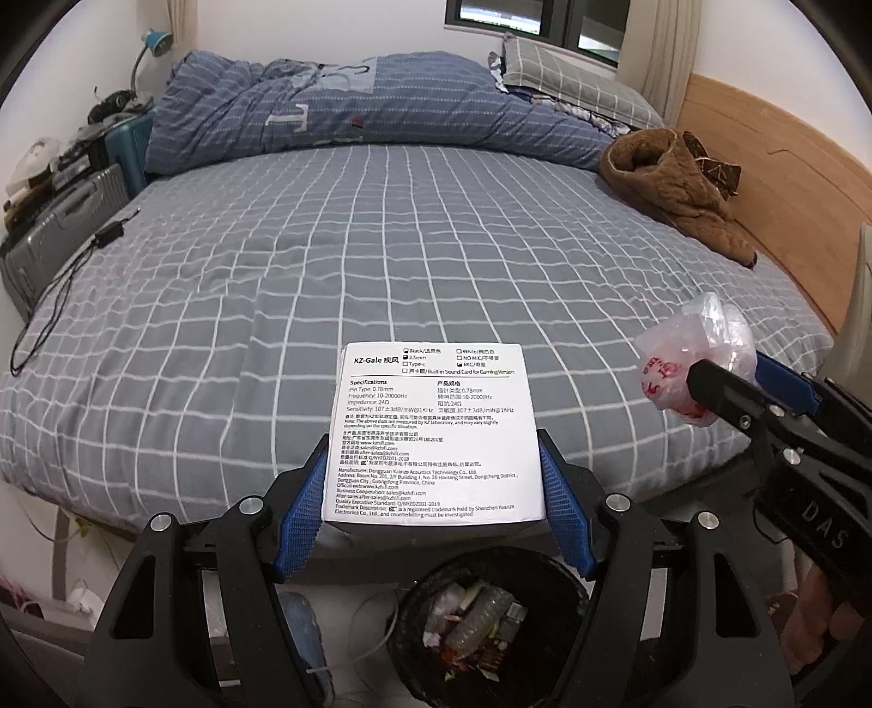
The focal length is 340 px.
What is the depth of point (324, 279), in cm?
34.3
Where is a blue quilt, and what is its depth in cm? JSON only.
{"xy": [219, 109], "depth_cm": 59.4}
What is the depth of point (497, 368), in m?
0.121
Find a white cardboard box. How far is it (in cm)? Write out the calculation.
Pixel: (434, 448)
Edge pixels: (330, 442), (537, 442)
Span in pixels = 537 - 330 = 207 px
Physical span: about 6.7 cm
Depth = focal length * physical span / span in pixels = 340 * 6.7 / 207 = 11.0 cm
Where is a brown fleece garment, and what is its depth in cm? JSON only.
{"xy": [652, 170], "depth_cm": 58.8}
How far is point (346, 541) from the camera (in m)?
0.219
